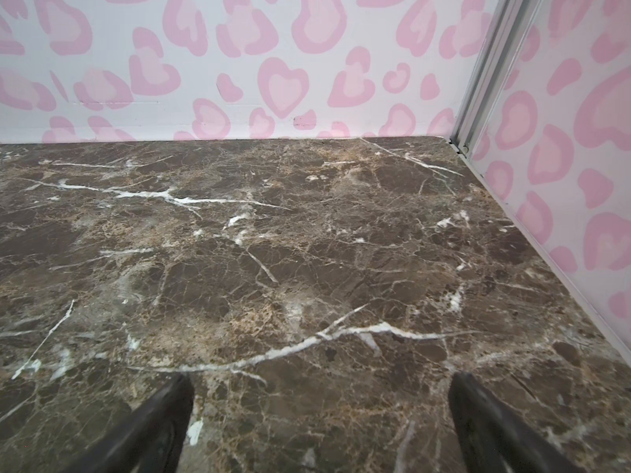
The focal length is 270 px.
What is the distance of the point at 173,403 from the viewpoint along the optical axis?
0.285ft

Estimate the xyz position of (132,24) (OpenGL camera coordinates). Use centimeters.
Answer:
(-22.5, 24.6, -33.1)

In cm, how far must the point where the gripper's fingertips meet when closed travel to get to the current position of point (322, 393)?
8.7

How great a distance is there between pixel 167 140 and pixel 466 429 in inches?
17.52

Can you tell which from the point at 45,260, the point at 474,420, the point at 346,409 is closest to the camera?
the point at 474,420

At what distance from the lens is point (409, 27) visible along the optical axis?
13.76 inches

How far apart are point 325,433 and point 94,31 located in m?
0.48

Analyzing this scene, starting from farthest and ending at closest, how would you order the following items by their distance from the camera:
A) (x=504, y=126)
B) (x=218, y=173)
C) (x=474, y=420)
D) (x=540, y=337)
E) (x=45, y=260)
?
(x=504, y=126) > (x=218, y=173) > (x=45, y=260) > (x=540, y=337) > (x=474, y=420)

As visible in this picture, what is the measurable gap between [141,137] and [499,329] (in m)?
0.50

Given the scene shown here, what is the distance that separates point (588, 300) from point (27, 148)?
2.338 ft

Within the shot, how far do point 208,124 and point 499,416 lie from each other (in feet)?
1.50

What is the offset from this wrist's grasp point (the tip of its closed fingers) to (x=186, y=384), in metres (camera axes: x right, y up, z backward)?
(-0.048, 0.000, -0.004)

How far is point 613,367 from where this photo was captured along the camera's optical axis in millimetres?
182

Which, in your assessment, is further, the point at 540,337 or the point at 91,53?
the point at 91,53

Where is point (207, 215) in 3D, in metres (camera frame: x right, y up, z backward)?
(-0.114, 0.021, -0.282)

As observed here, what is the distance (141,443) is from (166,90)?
1.404 feet

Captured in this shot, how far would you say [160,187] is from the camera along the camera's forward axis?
31.3cm

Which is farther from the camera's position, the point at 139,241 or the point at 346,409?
the point at 139,241

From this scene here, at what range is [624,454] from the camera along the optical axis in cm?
15.0

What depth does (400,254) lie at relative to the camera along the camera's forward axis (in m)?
0.25

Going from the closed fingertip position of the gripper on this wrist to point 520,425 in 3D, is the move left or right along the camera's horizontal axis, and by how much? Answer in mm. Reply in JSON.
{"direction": "right", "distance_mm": 53}

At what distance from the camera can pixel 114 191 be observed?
307mm

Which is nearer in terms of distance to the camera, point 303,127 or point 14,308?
point 14,308

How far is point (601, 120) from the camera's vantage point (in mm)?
261

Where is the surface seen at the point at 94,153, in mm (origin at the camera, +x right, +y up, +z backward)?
(-297, 104, -361)

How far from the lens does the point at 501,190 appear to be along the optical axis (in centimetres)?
38.8

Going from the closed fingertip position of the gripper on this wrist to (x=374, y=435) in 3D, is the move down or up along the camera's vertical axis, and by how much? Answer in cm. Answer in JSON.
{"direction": "down", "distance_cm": 5.9}
